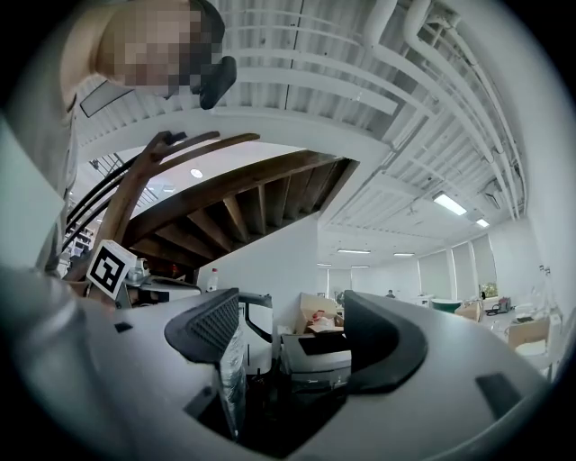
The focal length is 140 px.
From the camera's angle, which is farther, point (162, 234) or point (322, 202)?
point (322, 202)

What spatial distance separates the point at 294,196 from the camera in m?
1.570

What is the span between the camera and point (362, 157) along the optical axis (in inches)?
43.46

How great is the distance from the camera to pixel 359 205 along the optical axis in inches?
90.48

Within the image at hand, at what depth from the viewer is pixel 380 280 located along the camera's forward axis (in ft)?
18.758

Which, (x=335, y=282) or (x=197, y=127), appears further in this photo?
(x=335, y=282)

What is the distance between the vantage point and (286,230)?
2.136 meters

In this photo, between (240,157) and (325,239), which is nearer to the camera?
(240,157)

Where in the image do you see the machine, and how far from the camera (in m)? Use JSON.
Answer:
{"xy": [315, 348], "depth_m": 0.701}

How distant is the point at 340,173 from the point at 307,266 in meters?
1.402

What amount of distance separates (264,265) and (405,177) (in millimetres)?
2373

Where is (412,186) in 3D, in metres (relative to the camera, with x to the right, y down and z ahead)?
(1.810, -0.603, 1.574)

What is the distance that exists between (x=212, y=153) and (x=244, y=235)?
1.015 metres

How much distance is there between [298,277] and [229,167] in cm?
169.4

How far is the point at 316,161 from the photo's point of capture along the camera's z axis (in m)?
1.060

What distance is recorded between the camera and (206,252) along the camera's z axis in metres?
1.553

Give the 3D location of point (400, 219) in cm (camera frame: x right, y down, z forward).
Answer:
(249.2, -18.9, 257.9)

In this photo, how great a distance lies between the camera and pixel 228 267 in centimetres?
180.1
